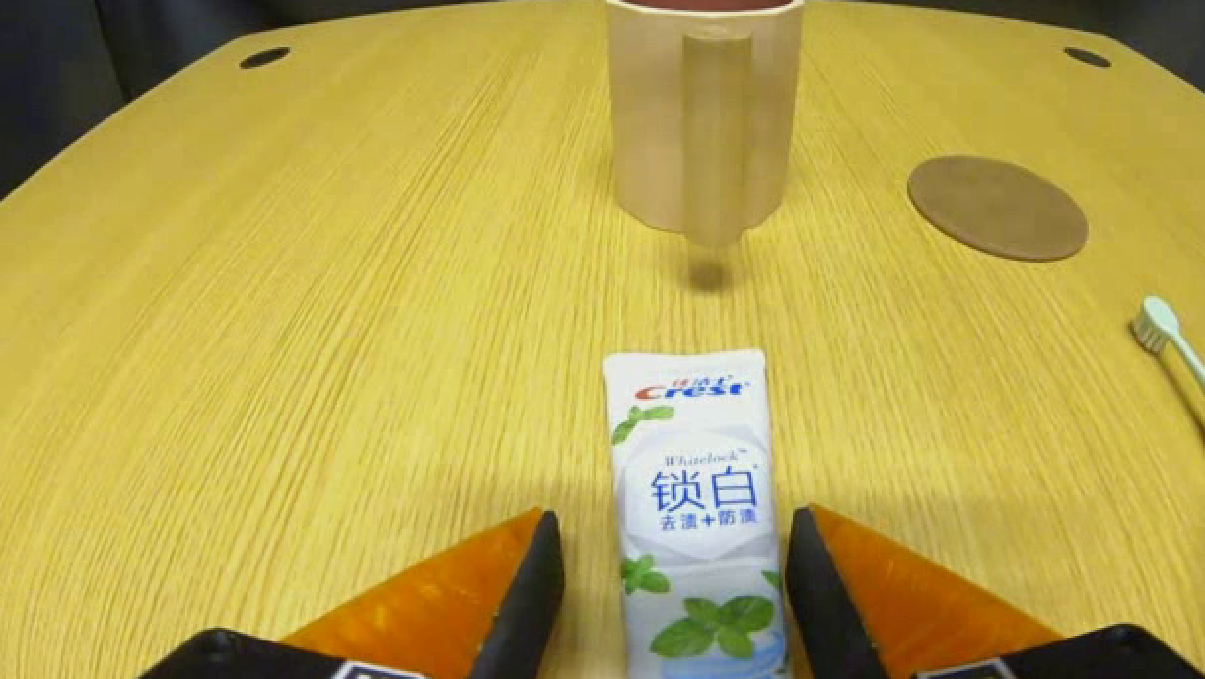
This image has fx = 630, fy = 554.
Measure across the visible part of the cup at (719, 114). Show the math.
True size ≈ 6.6 cm
Opposite edges: (612, 114), (793, 114)
Apparent size = 793 - 612 = 181 px
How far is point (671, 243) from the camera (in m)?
0.235
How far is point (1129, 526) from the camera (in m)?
0.133
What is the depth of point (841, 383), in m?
0.181
